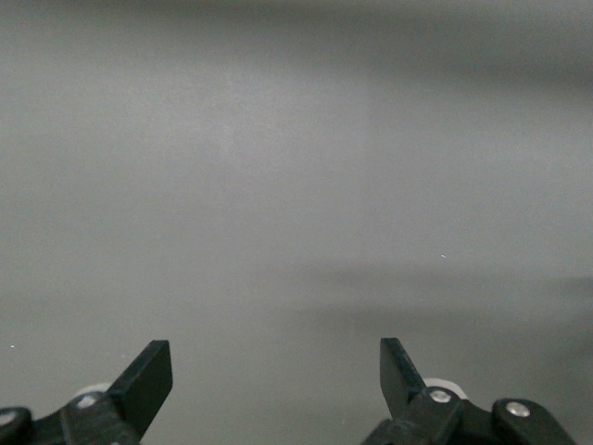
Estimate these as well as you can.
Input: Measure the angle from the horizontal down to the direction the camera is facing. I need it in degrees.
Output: about 83 deg
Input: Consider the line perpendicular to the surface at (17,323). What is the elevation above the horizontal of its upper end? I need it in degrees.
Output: about 90 deg
